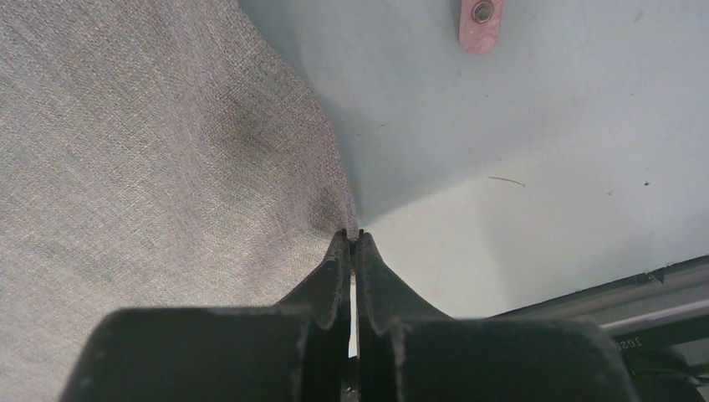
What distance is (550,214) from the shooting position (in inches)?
5.90

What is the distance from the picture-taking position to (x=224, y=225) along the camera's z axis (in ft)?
0.523

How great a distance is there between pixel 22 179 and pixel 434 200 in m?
0.173

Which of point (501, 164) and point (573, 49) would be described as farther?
point (501, 164)

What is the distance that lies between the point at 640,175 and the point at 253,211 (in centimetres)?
15.5

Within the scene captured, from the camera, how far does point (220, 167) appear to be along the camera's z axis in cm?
14.3

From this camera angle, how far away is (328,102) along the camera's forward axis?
128mm

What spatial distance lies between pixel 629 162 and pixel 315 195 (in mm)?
121

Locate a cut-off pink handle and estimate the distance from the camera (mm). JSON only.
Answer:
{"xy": [478, 28], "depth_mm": 108}

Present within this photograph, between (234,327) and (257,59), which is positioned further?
(257,59)

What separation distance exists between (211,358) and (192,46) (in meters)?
0.115

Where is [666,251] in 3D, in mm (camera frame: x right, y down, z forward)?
(137, 22, 158)

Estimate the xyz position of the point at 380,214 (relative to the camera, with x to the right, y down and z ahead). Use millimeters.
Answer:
(10, 6, 154)

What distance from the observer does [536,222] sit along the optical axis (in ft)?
0.500

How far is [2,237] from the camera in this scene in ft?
0.558

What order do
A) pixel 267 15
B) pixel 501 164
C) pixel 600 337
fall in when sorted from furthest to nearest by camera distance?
pixel 501 164 > pixel 267 15 > pixel 600 337

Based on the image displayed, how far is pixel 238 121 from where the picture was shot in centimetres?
13.0

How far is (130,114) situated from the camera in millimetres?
132
